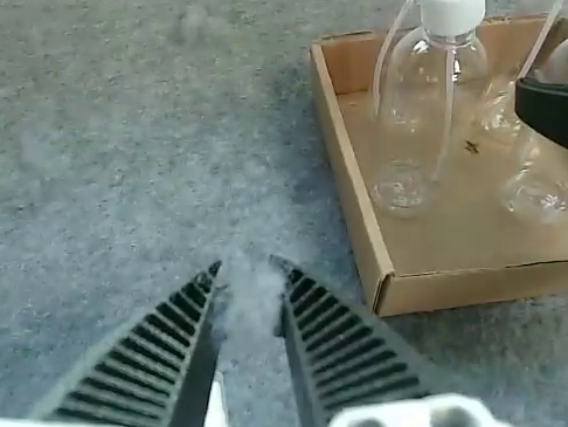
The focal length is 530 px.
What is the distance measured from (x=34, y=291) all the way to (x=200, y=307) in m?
0.171

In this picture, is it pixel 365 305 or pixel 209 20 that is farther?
pixel 209 20

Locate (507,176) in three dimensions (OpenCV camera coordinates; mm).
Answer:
(121, -20, 293)

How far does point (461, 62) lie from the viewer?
0.212 m

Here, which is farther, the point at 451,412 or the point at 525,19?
the point at 525,19

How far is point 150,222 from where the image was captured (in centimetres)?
27.8

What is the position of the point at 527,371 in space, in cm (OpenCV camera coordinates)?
(10.4, 6.7, 23.5)

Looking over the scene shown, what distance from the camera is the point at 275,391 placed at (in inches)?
9.05

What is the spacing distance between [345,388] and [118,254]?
0.659 ft

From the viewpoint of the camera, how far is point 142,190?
0.290m

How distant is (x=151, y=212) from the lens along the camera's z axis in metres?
0.282

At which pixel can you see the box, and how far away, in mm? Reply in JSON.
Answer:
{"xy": [354, 195], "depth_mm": 243}

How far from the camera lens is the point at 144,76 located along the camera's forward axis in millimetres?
342

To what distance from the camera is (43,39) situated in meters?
0.364

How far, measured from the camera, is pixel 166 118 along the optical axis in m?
0.321

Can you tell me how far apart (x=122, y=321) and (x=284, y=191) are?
0.107 metres

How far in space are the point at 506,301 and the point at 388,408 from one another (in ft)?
0.635

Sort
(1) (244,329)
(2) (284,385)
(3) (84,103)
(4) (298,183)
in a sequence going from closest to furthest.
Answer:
(1) (244,329)
(2) (284,385)
(4) (298,183)
(3) (84,103)
